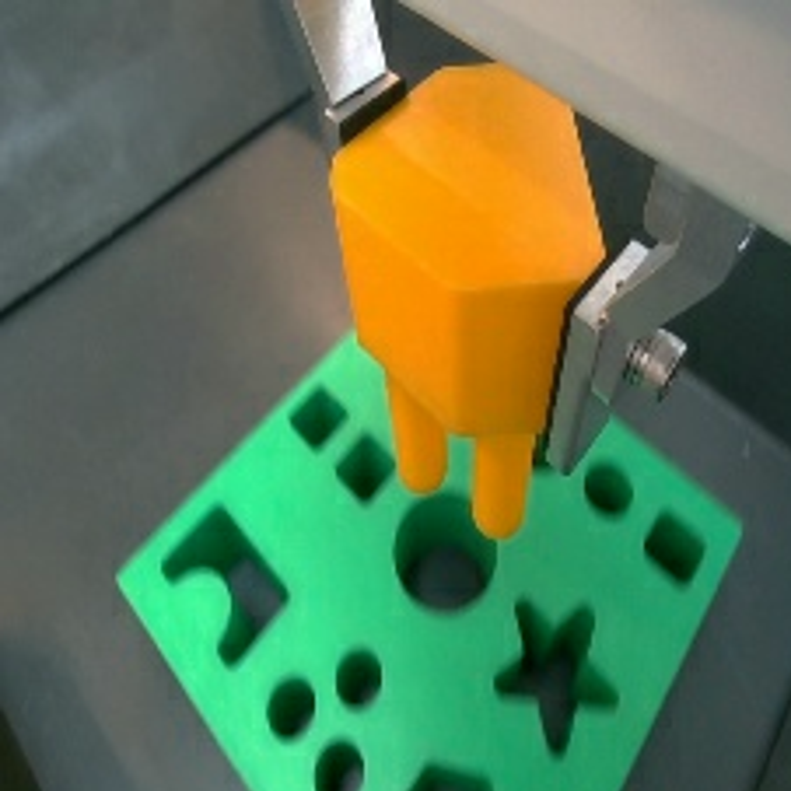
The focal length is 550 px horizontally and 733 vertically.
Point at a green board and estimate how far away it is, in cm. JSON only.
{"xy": [351, 645], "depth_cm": 25.6}
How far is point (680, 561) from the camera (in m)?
0.295
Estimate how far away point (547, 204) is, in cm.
11.9
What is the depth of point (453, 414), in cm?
13.9
